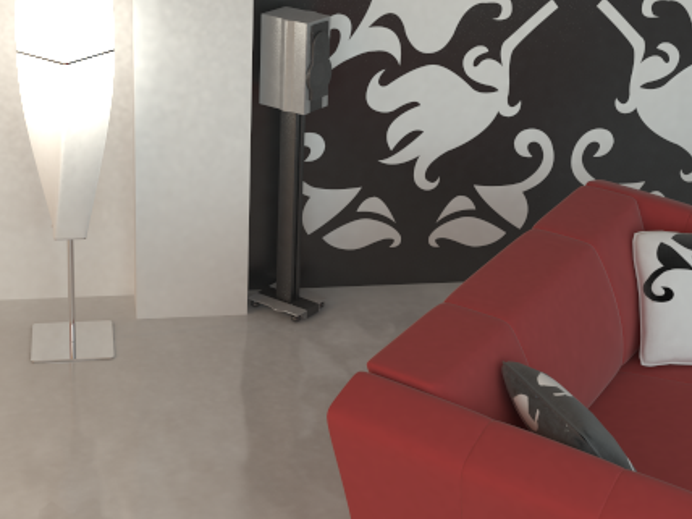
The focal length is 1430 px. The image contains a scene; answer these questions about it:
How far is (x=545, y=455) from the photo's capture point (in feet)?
10.3

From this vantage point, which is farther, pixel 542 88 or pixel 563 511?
pixel 542 88

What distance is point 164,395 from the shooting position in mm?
4697

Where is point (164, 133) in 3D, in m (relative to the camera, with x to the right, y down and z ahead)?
(-0.63, -0.43, 4.91)

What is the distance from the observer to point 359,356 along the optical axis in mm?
4997

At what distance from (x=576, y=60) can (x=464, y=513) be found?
2526 mm

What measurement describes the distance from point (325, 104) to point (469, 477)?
213 centimetres

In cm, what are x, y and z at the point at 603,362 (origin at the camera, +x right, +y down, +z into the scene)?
(71, 28, 405)

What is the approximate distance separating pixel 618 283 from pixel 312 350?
4.11 ft

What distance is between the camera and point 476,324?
3621mm

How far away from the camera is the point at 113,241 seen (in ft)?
17.2

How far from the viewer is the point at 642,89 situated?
212 inches

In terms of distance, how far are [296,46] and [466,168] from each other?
0.93 meters

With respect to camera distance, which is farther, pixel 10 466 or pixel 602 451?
pixel 10 466

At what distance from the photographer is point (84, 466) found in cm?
429

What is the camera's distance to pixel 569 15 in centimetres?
521

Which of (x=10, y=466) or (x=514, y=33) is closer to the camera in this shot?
(x=10, y=466)

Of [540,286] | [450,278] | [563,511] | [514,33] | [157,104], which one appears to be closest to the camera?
[563,511]

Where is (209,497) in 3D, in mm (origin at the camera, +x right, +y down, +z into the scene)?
(-393, 678, 4181)

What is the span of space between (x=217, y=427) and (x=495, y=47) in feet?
5.72

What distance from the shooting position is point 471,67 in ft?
17.1

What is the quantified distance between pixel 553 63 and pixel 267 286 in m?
1.35

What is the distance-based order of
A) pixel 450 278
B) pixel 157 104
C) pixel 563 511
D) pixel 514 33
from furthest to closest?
pixel 450 278 > pixel 514 33 > pixel 157 104 > pixel 563 511
